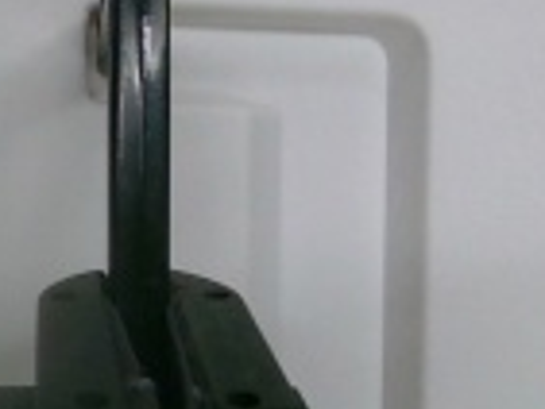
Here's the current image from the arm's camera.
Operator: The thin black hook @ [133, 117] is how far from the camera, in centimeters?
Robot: 10.0 centimeters.
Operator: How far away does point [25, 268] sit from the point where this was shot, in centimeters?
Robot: 16.0 centimeters from the camera.
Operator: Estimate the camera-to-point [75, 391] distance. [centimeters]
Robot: 7.8 centimeters.
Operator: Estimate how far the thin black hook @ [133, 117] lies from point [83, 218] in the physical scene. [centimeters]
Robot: 6.9 centimeters
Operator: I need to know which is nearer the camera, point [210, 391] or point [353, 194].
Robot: That's point [210, 391].
